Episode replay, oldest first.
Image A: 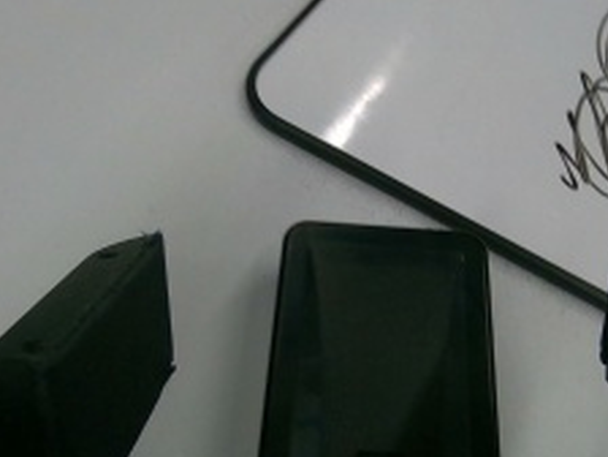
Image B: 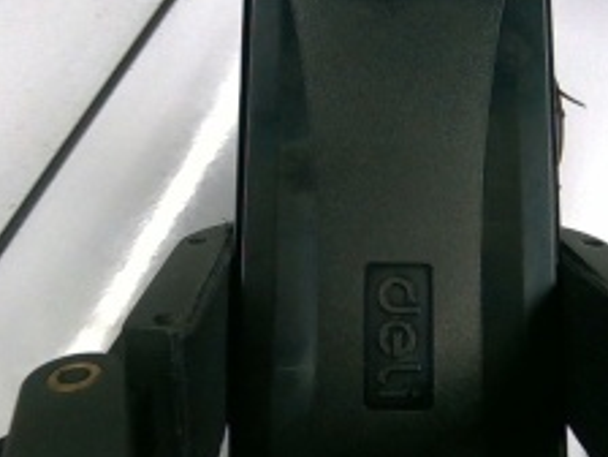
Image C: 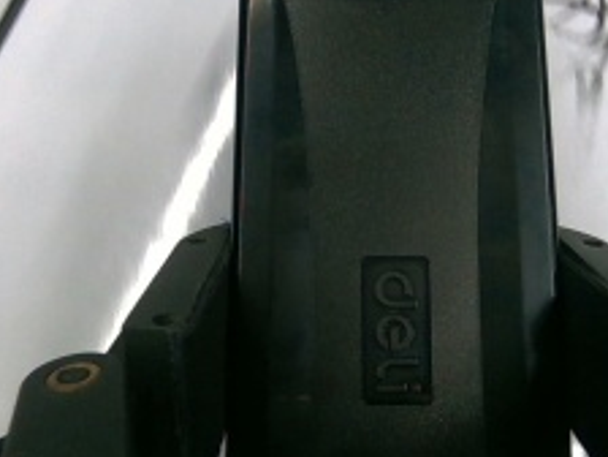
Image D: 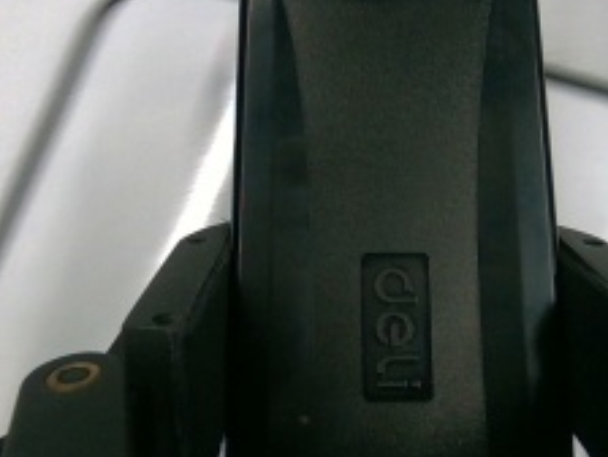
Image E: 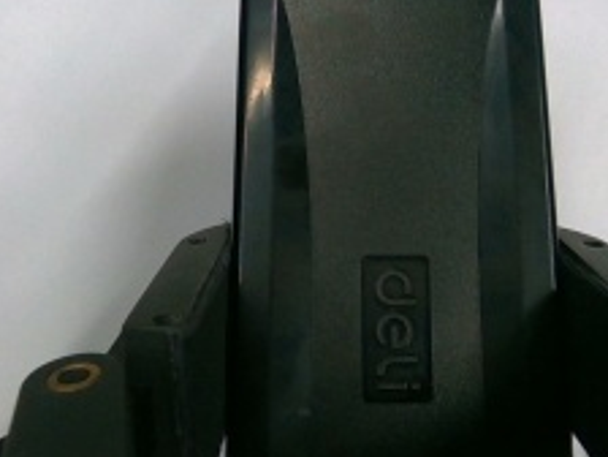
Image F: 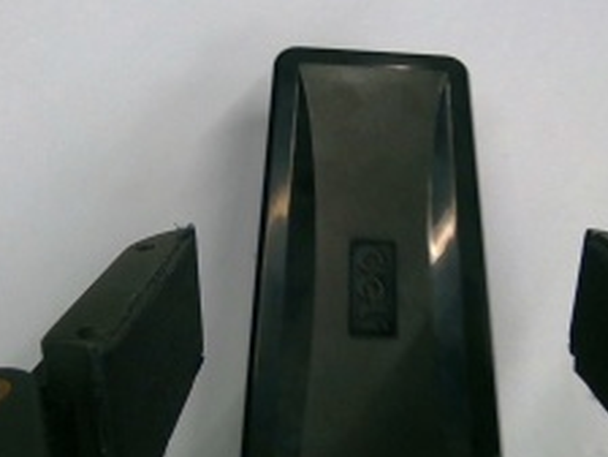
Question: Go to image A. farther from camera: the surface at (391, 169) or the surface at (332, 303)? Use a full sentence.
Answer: In terms of distance to the camera, between the surface at (391, 169) and the surface at (332, 303) the larger belongs to the surface at (391, 169).

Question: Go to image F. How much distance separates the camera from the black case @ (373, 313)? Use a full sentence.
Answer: The camera sees the black case @ (373, 313) at a depth of 120 mm.

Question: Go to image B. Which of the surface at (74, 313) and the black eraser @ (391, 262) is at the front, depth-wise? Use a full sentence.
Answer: Checking the surface at (74, 313) against the black eraser @ (391, 262), the one with less depth is the black eraser @ (391, 262).

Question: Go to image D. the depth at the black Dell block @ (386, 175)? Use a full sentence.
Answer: The z-distance from the camera to the black Dell block @ (386, 175) is 82 mm.

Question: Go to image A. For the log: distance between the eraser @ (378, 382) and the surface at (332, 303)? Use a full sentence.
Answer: The estimated distance from the surface at (332, 303) to the eraser @ (378, 382) is 20 mm.

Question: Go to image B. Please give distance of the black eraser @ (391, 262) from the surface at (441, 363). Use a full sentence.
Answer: The black eraser @ (391, 262) and the surface at (441, 363) sit about 15 mm from each other.

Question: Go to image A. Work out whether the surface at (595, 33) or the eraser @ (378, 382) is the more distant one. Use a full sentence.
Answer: Between the surface at (595, 33) and the eraser @ (378, 382), the more distant from the lens is the surface at (595, 33).

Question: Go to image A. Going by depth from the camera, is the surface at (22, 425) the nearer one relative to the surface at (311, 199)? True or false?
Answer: true

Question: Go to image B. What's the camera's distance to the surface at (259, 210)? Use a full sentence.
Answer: From the lens, the surface at (259, 210) is about 83 mm away.

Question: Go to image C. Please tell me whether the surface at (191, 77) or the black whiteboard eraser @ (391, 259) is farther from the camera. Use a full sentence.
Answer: Checking the surface at (191, 77) against the black whiteboard eraser @ (391, 259), the farther from the camera turns out to be the surface at (191, 77).

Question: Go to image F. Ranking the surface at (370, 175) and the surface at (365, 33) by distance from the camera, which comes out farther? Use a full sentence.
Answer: As for the surface at (370, 175) and the surface at (365, 33), the farther away is the surface at (365, 33).

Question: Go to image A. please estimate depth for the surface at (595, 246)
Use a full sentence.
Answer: The camera sees the surface at (595, 246) at a depth of 167 mm.

